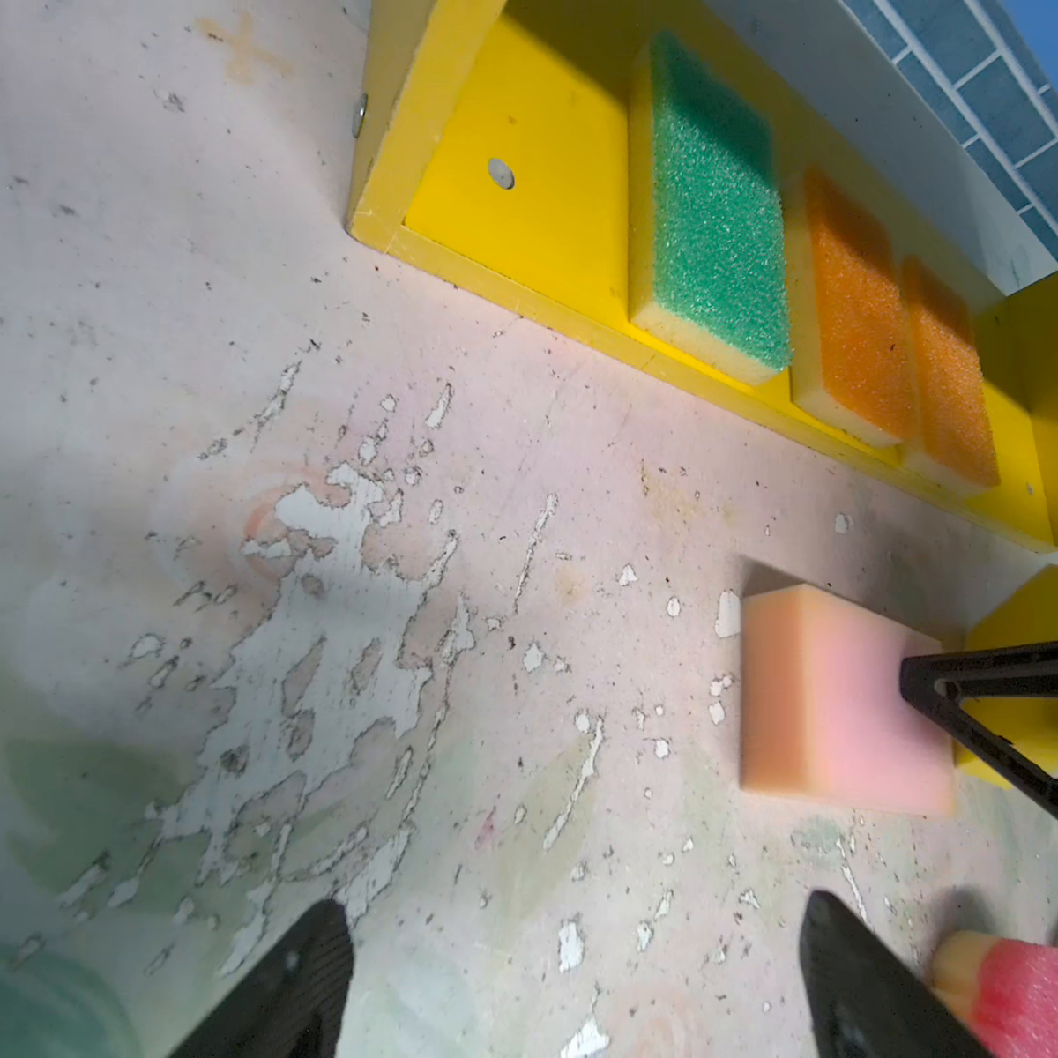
Operator: In pixel coordinates, is x of the pink sponge seen at 1018,989 minus x of the green-topped sponge seen at 707,240 negative or positive?
Robot: positive
Operator: After a 180-degree roll of the camera about its lens axis, is the orange sponge seen at 954,457 pictured to the right or left of the green-topped sponge seen at 707,240?
Robot: left
Operator: Pushing the orange sponge seen at 954,457 rightward: does that bring it nearer the image centre?
Robot: no
